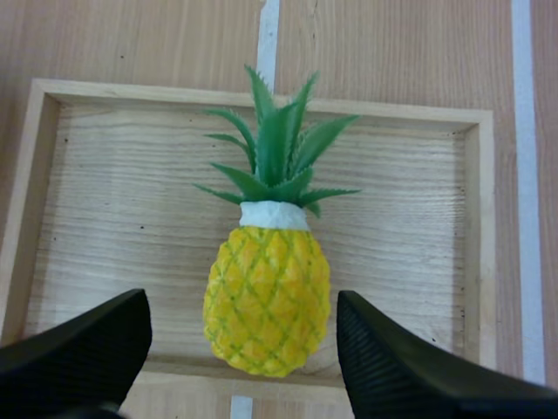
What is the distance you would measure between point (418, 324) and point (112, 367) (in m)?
0.16

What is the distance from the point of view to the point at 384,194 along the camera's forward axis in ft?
0.64

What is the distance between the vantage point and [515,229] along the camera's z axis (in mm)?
200

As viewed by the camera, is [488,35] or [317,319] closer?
[317,319]

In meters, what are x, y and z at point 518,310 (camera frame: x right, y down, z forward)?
(0.138, 0.057, 0.195)

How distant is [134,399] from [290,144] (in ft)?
0.55

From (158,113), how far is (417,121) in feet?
0.49

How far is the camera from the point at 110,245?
193mm

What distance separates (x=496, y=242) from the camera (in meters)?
0.20

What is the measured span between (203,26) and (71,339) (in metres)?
0.21

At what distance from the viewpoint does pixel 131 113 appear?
20.2 centimetres

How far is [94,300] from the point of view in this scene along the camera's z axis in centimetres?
18.9

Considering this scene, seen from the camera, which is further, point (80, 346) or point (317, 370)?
point (317, 370)

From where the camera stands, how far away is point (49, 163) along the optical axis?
197mm

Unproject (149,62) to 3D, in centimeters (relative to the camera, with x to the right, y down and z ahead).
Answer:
(-8.5, -9.7, 21.6)

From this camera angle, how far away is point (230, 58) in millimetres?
216

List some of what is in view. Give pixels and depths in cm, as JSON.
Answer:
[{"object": "yellow pineapple", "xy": [268, 299], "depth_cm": 13.2}, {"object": "tray", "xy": [105, 210], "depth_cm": 19.6}]

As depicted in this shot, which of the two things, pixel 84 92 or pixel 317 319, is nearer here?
pixel 317 319
